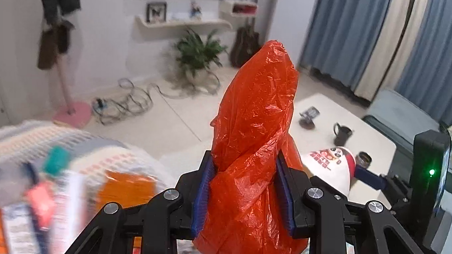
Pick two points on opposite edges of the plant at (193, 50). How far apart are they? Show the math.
True size ≈ 42.0 cm
Opposite edges: (176, 58), (219, 41)
Apparent size = √((219 - 176)² + (58 - 41)²) = 46 px
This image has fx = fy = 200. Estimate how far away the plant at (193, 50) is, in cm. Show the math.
Distance = focal length × true size / apparent size = 200 × 42.0 / 46 = 182.6 cm
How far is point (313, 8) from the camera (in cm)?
210.2
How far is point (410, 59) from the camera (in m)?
1.676
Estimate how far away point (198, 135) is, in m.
1.415
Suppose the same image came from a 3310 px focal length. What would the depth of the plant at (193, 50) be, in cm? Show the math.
Distance = focal length × true size / apparent size = 3310 × 42.0 / 46 = 3022.2 cm
